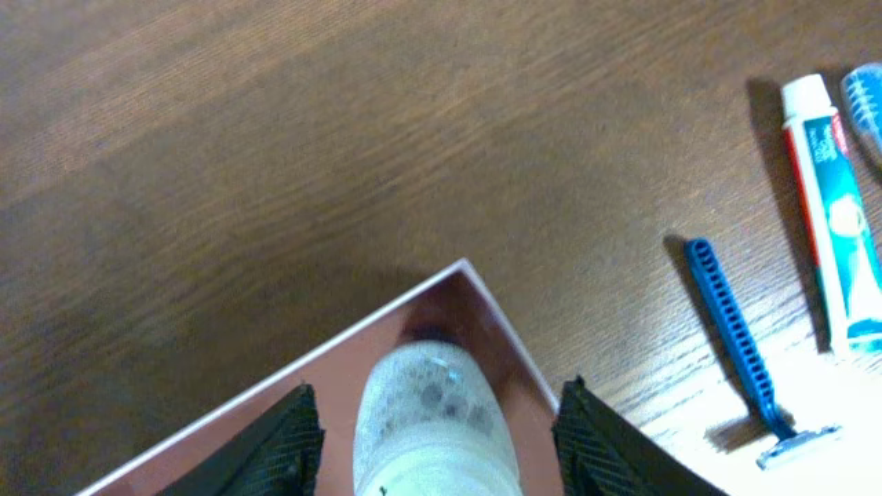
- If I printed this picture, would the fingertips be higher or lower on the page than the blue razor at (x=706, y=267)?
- lower
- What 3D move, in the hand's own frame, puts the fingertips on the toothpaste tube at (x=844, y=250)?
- right 0.205 meters, down 0.028 meters, forward 0.132 meters
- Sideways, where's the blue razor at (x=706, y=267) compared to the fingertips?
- right 0.137 meters
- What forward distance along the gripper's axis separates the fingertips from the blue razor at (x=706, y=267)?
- 0.131 meters
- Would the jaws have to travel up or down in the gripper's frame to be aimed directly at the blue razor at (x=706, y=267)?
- down
